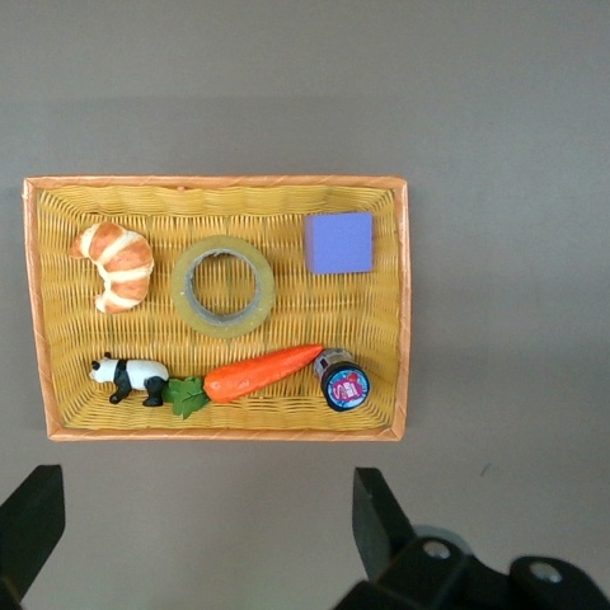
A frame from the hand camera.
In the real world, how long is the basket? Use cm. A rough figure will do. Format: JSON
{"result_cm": 40}

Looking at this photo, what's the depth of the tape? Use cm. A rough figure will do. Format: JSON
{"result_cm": 54}

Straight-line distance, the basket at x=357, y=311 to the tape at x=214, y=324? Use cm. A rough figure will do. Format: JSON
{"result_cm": 17}

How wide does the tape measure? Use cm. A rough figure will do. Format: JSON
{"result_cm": 11}

